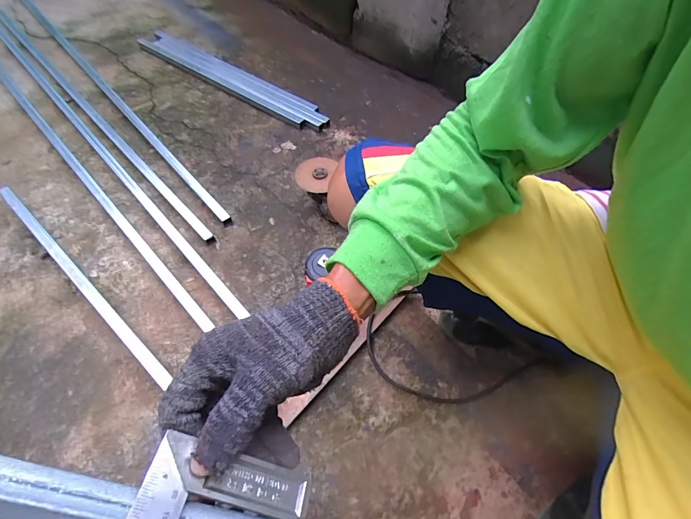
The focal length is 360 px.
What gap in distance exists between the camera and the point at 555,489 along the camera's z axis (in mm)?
508

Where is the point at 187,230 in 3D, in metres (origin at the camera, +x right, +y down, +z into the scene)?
(-0.316, -0.058, 0.722)

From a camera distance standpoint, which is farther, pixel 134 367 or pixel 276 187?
pixel 276 187

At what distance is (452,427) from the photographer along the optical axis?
560 mm

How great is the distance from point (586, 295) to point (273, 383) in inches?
13.72

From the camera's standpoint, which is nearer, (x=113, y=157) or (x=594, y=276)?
(x=594, y=276)

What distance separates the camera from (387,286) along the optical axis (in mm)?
278

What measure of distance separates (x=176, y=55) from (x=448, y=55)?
0.73 meters

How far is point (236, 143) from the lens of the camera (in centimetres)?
86.1

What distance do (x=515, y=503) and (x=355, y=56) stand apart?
42.65 inches

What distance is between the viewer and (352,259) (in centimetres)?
26.8

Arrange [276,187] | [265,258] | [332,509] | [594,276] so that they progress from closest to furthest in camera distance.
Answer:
[594,276] < [332,509] < [265,258] < [276,187]

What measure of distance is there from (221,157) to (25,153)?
425 mm

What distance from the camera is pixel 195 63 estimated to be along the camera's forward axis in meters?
0.97

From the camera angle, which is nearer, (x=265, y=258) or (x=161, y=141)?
(x=265, y=258)

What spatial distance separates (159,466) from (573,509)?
20.89 inches

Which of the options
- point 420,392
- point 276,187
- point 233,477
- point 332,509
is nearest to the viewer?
point 233,477

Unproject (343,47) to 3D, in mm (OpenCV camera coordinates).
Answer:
(-7, -615, 1045)

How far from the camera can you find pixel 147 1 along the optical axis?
3.795 ft

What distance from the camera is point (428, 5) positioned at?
80.4cm

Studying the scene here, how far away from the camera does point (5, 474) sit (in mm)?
182

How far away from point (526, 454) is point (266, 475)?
1.539 feet

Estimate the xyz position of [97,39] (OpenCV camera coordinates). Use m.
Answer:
(-0.741, -0.656, 1.073)
